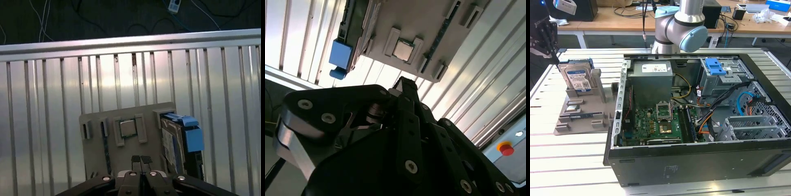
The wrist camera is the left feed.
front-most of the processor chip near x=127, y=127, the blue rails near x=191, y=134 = blue rails
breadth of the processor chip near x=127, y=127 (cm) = 3
